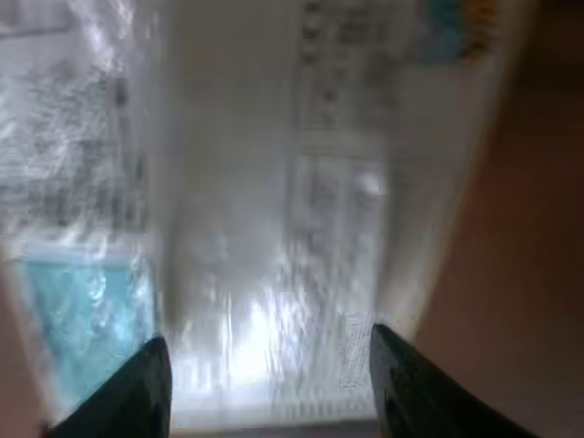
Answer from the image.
Figure out the depth difference between the surface at (13, 331) and the closer packet seen at (274, 183) Approximately 0.8 inches.
What is the range offset of the surface at (295, 271) behind the surface at (35, 149)? Approximately 1.3 inches.
I want to know how far the packet seen at (274, 183) is from the surface at (295, 271). Approximately 1.4 inches.
Say the depth of the surface at (79, 211). Approximately 4.8 inches.
